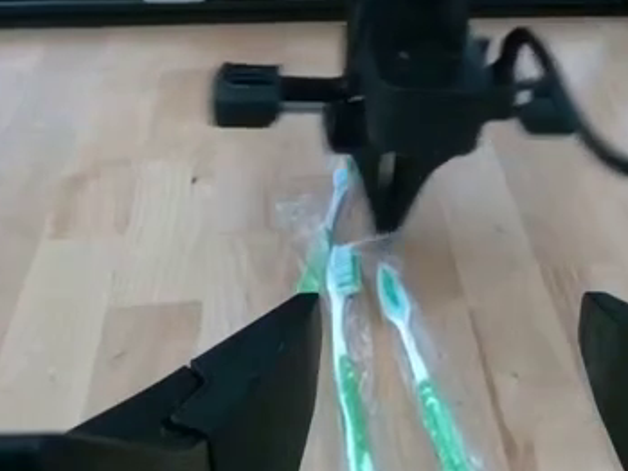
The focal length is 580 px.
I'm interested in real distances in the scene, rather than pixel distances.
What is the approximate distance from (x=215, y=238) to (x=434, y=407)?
15.7cm

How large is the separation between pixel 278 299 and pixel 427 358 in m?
0.09

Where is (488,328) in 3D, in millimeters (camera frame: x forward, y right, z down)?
(298, 92, 49)

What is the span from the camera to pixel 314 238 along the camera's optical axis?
13.55 inches

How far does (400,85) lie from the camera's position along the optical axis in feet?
0.73

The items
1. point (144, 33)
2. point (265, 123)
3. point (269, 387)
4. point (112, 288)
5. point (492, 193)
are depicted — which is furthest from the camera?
point (144, 33)

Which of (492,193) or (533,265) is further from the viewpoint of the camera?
(492,193)

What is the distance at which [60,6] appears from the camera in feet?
1.63

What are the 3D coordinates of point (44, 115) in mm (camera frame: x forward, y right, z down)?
(426, -184, -83)

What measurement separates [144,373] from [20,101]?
0.25 metres

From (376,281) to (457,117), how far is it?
4.72 inches

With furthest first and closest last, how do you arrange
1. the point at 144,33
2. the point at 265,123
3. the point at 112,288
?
the point at 144,33
the point at 112,288
the point at 265,123

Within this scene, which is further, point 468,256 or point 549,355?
point 468,256

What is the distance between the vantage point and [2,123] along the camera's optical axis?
423 millimetres

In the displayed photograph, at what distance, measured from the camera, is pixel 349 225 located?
349 mm

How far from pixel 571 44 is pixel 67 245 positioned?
417 millimetres

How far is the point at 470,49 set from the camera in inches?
8.84

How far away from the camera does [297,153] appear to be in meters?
0.39

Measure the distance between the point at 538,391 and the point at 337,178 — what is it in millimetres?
178

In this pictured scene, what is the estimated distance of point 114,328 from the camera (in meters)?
0.31

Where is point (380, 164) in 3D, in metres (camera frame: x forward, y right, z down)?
(0.289, 0.034, -0.036)

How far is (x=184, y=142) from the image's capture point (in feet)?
1.32

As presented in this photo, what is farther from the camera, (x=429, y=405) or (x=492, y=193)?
(x=492, y=193)
